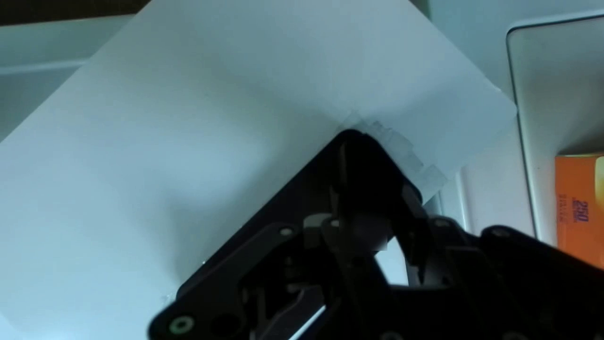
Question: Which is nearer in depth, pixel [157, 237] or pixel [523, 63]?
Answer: Pixel [157, 237].

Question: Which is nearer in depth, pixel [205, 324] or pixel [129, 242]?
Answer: Pixel [205, 324].

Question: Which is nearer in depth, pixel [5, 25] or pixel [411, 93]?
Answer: Pixel [411, 93].

